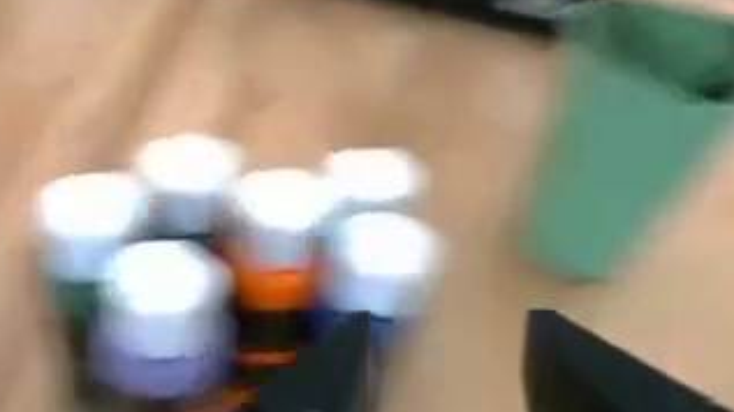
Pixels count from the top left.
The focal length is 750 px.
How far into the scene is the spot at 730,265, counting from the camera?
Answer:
about 419 millimetres
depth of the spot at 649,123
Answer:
about 303 millimetres
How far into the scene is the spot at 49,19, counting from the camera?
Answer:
about 461 millimetres
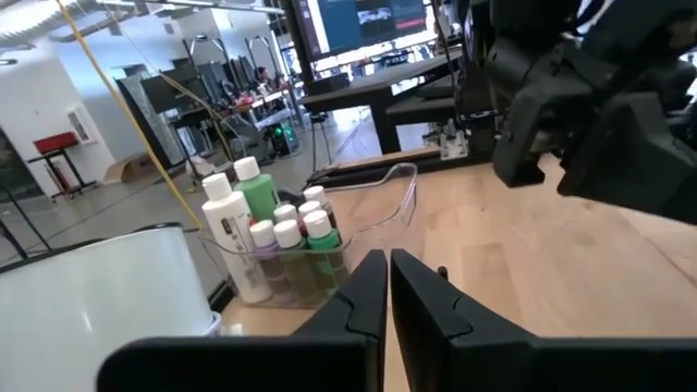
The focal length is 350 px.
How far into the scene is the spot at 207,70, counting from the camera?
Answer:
about 4498 millimetres
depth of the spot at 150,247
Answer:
about 189 millimetres
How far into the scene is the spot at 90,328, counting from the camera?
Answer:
about 165 millimetres
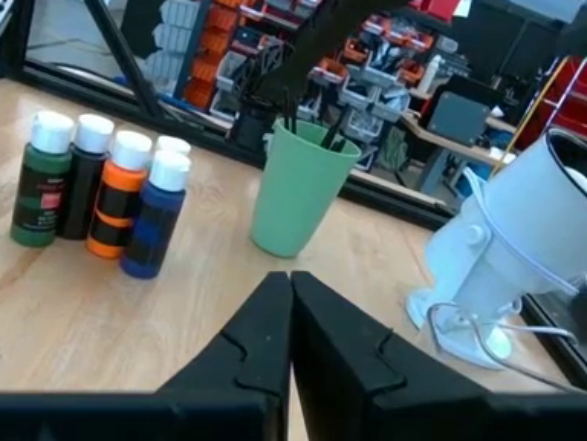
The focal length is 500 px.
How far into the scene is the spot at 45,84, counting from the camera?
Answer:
about 672 millimetres
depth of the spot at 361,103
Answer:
about 2168 millimetres
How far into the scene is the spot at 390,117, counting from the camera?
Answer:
about 2202 millimetres
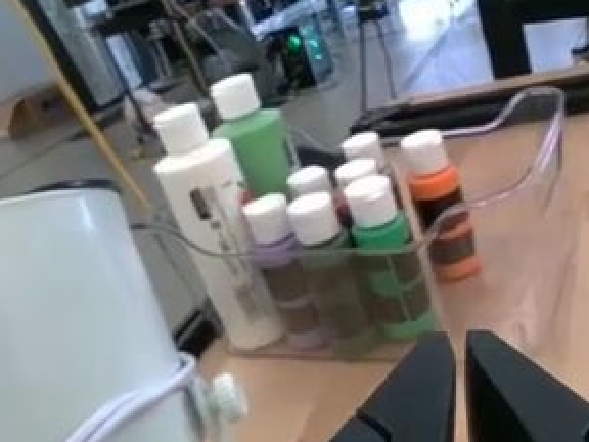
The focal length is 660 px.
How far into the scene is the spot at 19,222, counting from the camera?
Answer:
about 191 millimetres
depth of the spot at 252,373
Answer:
about 442 millimetres
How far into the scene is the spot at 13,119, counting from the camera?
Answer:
about 5641 millimetres
